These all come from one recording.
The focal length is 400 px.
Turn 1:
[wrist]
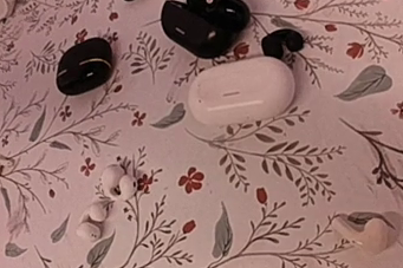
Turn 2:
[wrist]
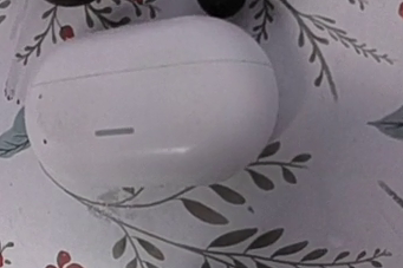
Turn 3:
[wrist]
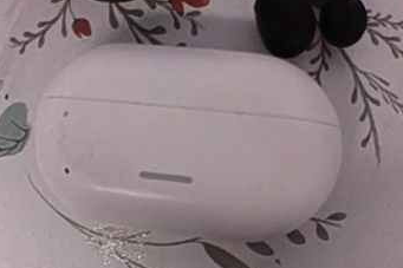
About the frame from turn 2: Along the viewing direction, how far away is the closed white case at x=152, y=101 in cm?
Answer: 8.3
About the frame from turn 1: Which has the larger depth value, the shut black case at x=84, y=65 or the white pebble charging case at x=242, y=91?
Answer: shut black case
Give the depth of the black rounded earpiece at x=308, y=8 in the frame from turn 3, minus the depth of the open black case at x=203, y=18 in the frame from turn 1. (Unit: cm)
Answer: -17.3
